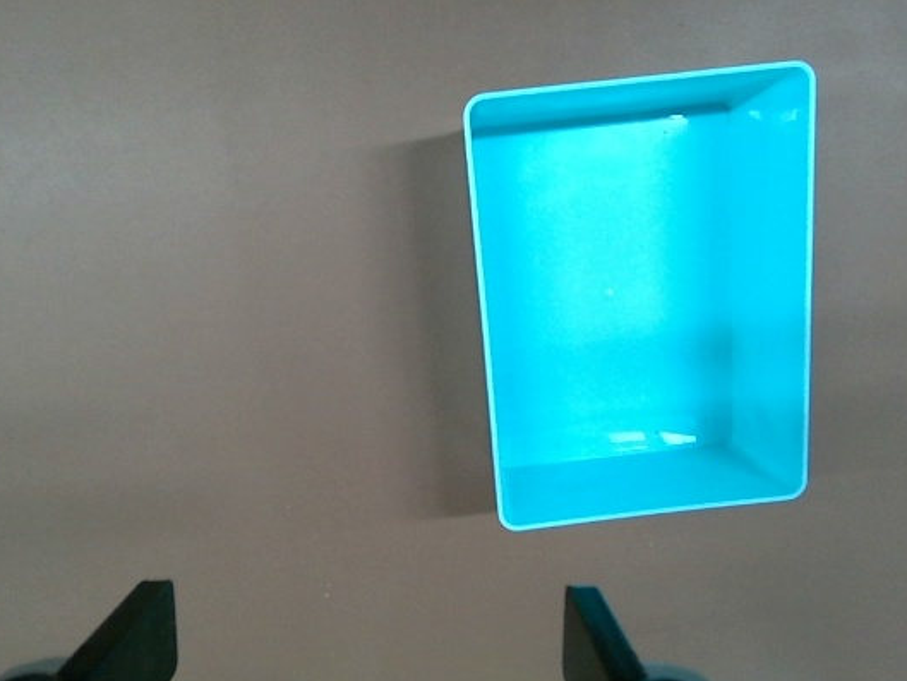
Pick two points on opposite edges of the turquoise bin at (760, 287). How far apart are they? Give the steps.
Actual size ≈ 25.2 cm
Opposite edges: (481, 311), (811, 282)
Size in pixels = sqrt((811 - 481)^2 + (311 - 282)^2) = 331 px
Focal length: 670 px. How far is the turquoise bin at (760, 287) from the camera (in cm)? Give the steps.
Depth = focal length * actual size / size in pixels = 670 * 25.2 / 331 = 51.0 cm
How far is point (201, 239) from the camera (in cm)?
56.2
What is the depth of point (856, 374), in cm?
59.9
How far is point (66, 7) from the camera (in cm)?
52.3
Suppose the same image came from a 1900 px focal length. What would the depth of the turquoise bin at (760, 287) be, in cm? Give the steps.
Depth = focal length * actual size / size in pixels = 1900 * 25.2 / 331 = 144.7 cm
